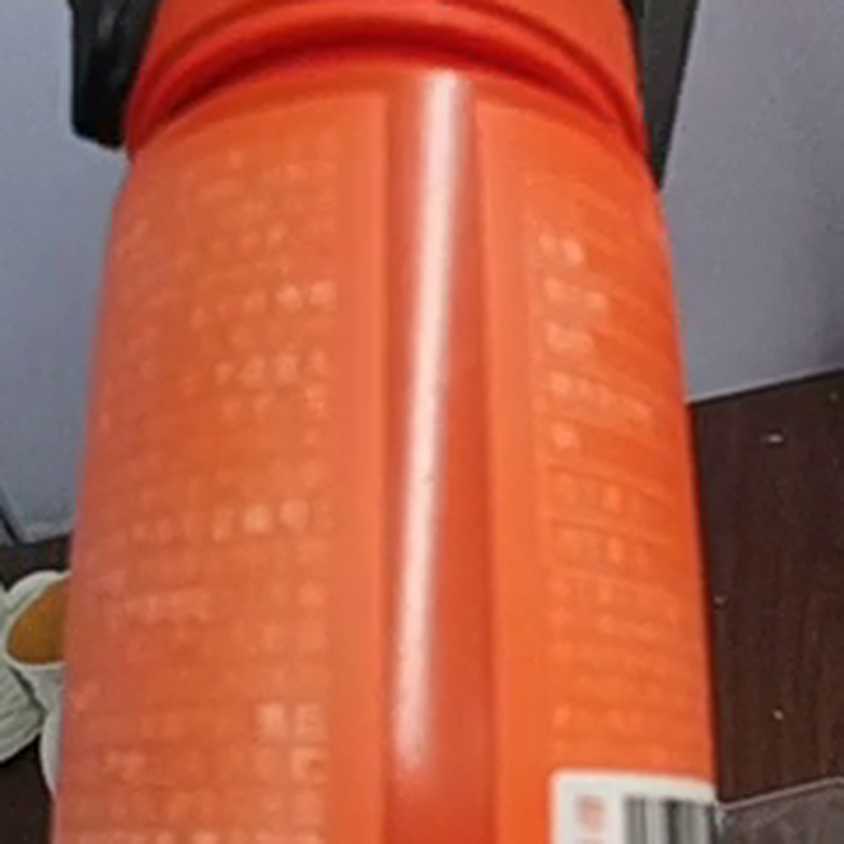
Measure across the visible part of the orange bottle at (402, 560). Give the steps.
Actual span ≈ 4.6 cm
Endpoints: (75, 560), (698, 560)
Span in the image = 698 - 75 = 623 px
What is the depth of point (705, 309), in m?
0.759
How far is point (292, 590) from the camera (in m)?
0.074
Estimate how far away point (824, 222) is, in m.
0.712
